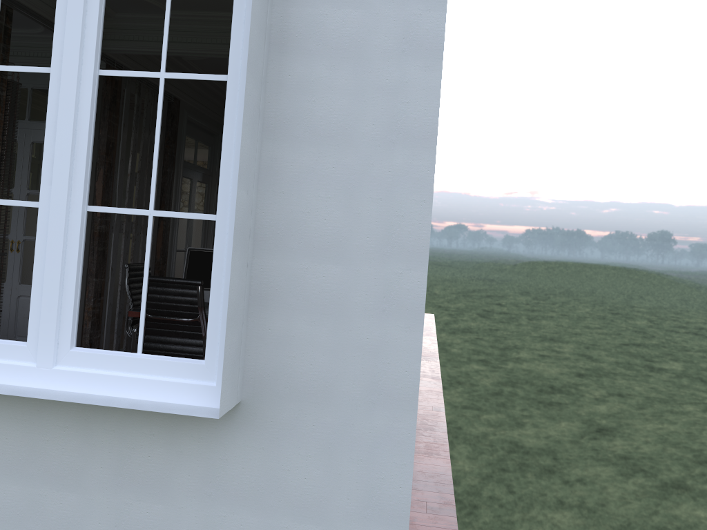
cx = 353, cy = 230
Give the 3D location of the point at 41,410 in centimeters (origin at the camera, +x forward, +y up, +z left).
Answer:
(254, -75, 130)

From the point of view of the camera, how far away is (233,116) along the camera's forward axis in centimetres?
235

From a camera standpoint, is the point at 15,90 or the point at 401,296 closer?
the point at 401,296

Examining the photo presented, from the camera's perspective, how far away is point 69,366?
2.40m

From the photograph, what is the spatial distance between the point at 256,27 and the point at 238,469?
172cm

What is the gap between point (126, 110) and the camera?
569 cm

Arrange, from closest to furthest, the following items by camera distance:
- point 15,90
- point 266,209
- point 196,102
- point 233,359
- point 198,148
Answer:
point 233,359 → point 266,209 → point 15,90 → point 196,102 → point 198,148

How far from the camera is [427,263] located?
237 centimetres

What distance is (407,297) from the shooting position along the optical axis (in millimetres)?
2373

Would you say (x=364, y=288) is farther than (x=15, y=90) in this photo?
No

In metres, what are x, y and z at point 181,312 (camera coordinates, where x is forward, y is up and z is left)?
(4.16, -0.55, 1.17)

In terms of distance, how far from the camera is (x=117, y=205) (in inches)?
223

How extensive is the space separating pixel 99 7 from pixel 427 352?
639 cm

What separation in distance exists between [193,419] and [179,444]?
4.5 inches

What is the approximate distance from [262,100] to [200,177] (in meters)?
5.45

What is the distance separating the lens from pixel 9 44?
4161 mm

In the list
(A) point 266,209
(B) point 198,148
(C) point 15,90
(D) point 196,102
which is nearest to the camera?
(A) point 266,209

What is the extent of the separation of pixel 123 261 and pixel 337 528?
418cm

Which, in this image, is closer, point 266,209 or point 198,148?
point 266,209

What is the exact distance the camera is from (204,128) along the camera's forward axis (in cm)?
752

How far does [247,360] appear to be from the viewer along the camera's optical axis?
2.44 meters

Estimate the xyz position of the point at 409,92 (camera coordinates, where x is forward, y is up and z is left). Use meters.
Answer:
(2.40, 0.54, -0.22)

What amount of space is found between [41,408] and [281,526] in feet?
3.64
